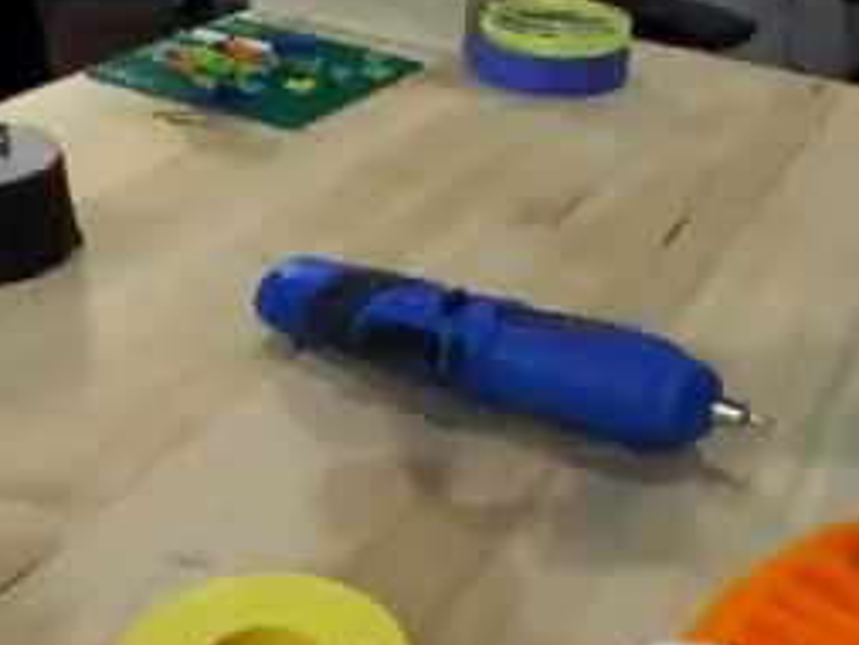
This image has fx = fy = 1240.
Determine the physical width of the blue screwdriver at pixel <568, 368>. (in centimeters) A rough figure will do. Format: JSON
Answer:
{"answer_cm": 4}
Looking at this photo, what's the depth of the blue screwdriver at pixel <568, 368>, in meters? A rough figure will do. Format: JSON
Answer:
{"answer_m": 0.49}
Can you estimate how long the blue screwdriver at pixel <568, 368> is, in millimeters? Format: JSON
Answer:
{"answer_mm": 216}
